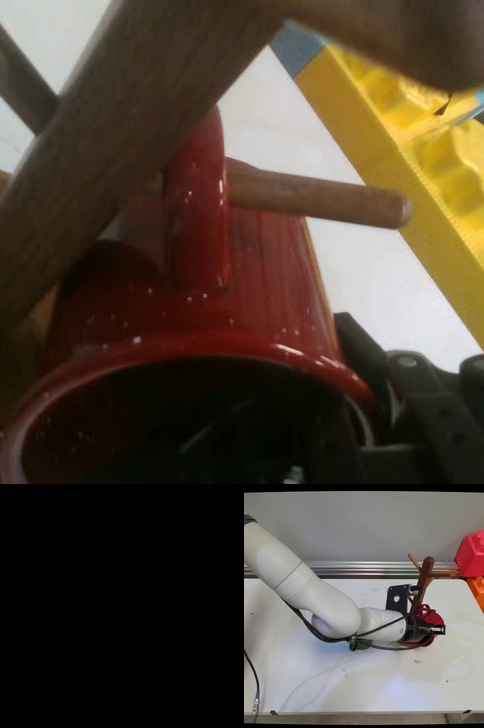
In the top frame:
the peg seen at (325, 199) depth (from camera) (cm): 14.1
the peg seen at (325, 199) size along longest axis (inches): 1.6
